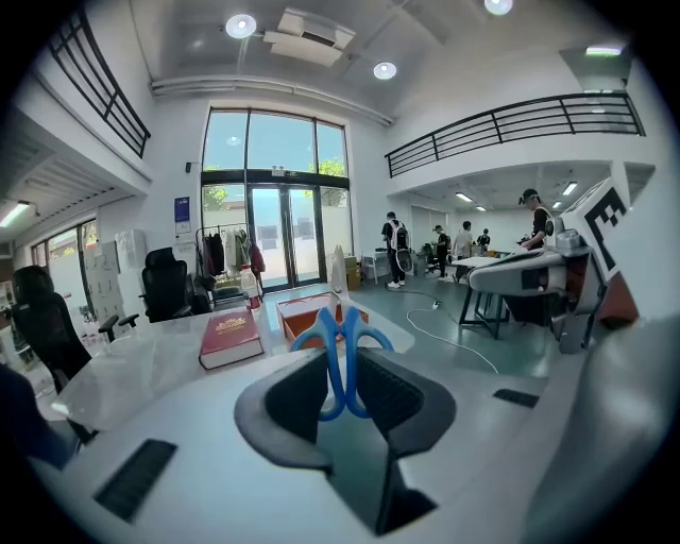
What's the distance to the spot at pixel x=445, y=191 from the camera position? 14.3ft
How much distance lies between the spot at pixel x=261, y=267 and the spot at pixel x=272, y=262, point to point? 1.8ft
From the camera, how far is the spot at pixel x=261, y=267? 9.3ft
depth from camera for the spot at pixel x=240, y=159 8.8ft
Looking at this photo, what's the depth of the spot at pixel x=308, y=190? 11.9ft
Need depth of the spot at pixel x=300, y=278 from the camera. 12.4ft
